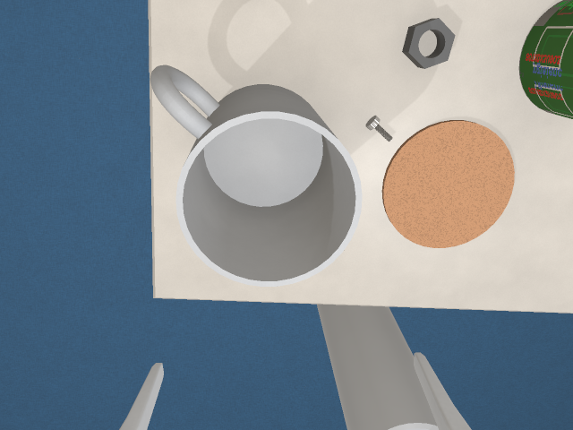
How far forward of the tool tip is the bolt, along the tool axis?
~8.3 inches
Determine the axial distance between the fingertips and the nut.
~8.3 inches
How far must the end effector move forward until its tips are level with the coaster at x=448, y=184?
~8.5 inches
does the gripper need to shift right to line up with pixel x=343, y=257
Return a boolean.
true
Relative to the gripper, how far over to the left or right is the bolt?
2.5 inches right
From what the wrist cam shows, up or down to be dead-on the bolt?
up
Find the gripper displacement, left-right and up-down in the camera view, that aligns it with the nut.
3.9 inches right, 2.7 inches up
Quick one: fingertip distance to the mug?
~8.3 inches
